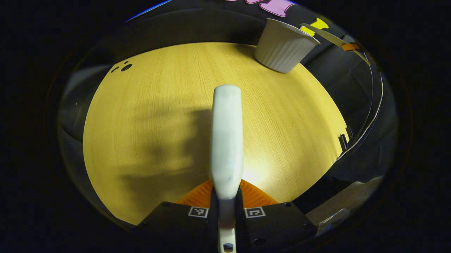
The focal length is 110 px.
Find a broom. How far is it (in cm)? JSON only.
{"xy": [227, 141], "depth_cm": 10.1}
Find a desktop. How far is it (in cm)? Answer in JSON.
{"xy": [147, 123], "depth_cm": 19.3}
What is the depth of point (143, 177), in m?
0.156
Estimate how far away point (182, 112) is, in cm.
21.5
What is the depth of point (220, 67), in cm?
27.8
